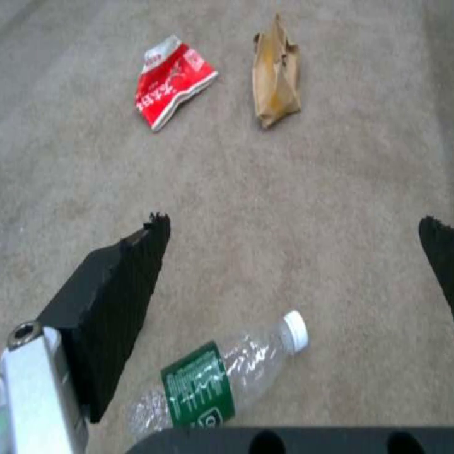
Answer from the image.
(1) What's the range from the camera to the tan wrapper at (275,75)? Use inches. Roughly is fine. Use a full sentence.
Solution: The z-distance from the camera to the tan wrapper at (275,75) is 20 inches.
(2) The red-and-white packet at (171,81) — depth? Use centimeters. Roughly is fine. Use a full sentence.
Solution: The red-and-white packet at (171,81) is at a depth of 58 centimeters.
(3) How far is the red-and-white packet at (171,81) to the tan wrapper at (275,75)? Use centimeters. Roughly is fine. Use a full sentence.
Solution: From the red-and-white packet at (171,81) to the tan wrapper at (275,75) it is 20 centimeters.
